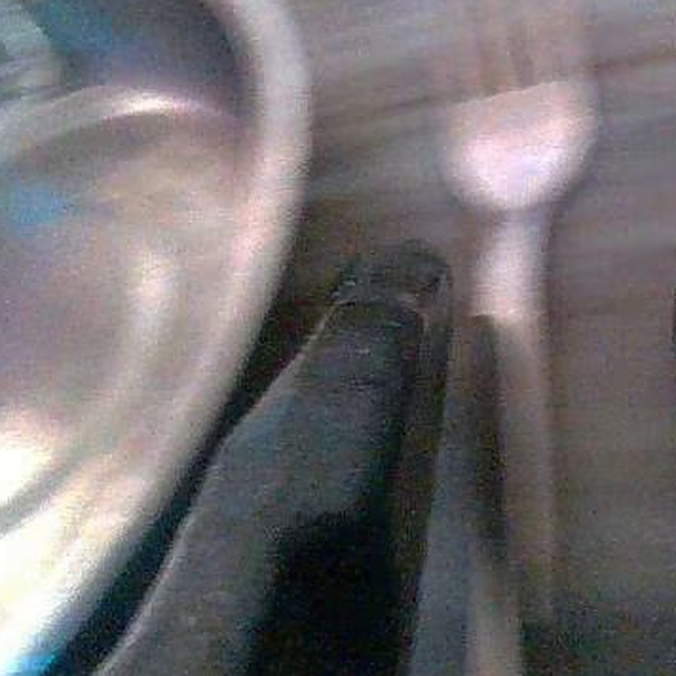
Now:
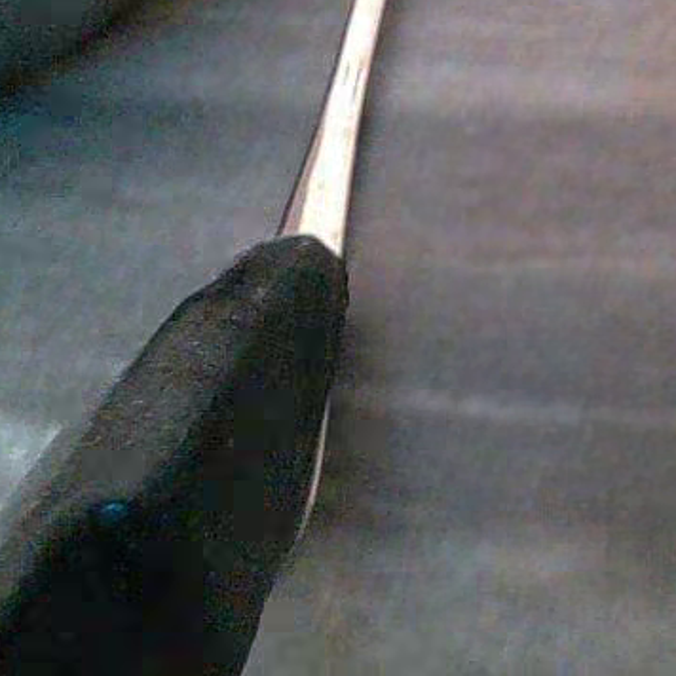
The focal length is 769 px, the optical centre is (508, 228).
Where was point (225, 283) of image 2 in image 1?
on the gripper
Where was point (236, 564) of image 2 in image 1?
on the gripper
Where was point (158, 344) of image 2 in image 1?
on the gripper
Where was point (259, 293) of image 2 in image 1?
on the gripper
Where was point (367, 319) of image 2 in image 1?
moved
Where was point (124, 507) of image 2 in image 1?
on the gripper
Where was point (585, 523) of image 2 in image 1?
out of view
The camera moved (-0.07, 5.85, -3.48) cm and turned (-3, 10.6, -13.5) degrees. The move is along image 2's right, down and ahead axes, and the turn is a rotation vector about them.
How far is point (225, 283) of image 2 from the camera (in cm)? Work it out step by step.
Match in image 1: it moves with the camera, so can't triangulate
Estimated depth ≈ 8.1 cm
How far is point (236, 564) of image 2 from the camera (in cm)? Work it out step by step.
Match in image 1: it moves with the camera, so can't triangulate
Estimated depth ≈ 6.7 cm
